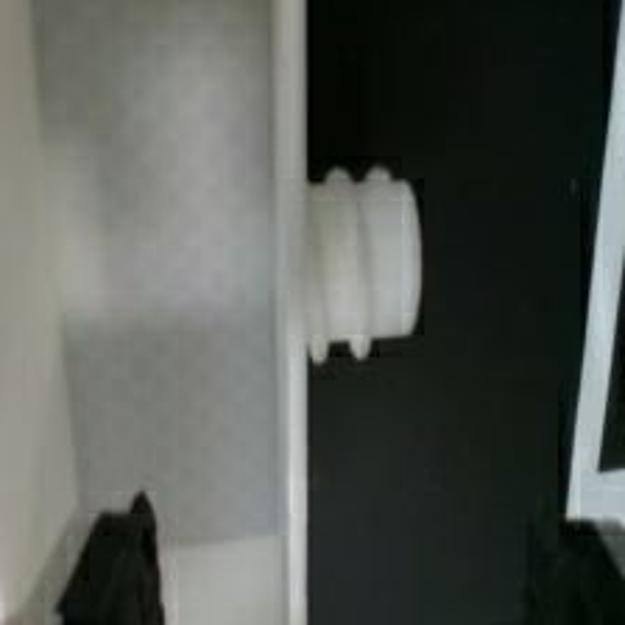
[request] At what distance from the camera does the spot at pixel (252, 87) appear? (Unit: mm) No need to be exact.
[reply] 119
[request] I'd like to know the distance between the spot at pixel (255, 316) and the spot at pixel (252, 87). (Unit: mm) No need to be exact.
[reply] 37
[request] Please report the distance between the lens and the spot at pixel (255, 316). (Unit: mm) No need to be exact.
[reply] 130
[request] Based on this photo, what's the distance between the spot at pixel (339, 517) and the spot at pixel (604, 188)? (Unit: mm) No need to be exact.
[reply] 104
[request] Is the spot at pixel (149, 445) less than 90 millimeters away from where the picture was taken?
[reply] No
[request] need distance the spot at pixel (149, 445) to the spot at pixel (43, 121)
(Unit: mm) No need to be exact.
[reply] 57
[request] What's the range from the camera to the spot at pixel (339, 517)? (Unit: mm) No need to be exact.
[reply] 148
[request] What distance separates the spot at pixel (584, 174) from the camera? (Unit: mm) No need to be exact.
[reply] 138
